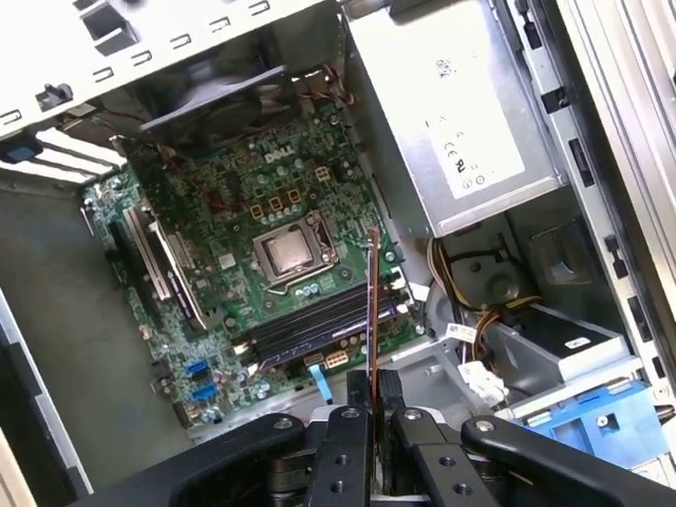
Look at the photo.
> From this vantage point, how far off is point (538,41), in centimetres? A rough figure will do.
That's 22cm.
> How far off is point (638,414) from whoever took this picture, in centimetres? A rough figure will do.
23cm or so.
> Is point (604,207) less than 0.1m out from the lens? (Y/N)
N.
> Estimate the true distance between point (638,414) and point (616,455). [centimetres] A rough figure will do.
My estimate is 3cm.
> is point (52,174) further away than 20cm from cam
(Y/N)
Y.
